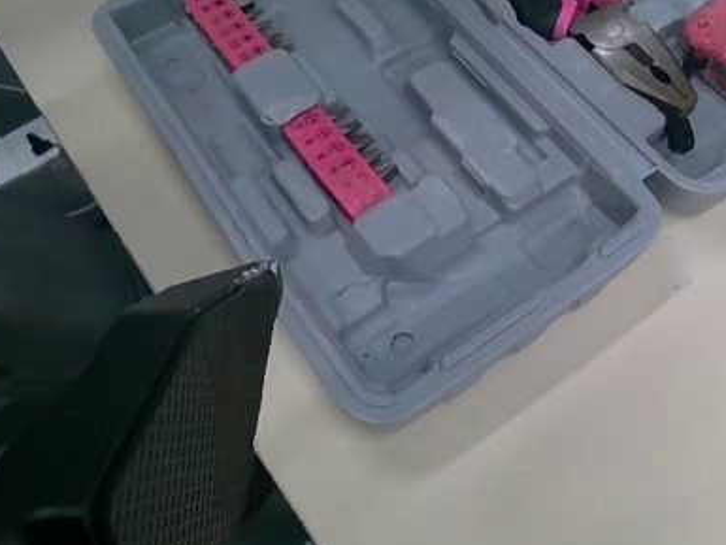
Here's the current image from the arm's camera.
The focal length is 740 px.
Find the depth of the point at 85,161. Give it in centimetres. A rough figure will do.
29 centimetres
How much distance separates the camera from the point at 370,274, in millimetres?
244 millimetres
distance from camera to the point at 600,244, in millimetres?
233 millimetres
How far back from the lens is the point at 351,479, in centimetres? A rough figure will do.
23 centimetres
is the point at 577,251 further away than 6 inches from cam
Yes
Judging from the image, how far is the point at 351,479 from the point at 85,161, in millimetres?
157 millimetres
